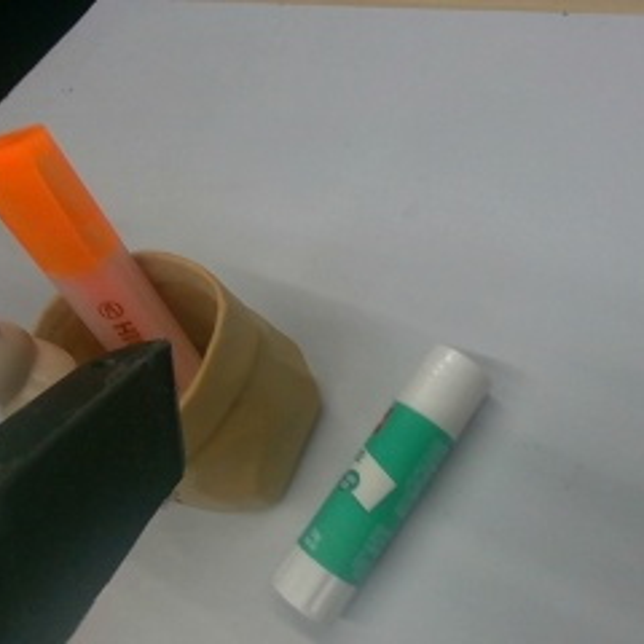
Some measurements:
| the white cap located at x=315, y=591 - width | 0.013 m |
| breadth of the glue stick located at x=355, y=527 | 0.023 m |
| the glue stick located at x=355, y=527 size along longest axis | 0.094 m |
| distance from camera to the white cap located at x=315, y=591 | 0.176 m |
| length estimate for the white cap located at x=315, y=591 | 0.022 m |
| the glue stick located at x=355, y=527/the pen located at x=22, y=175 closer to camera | The pen |
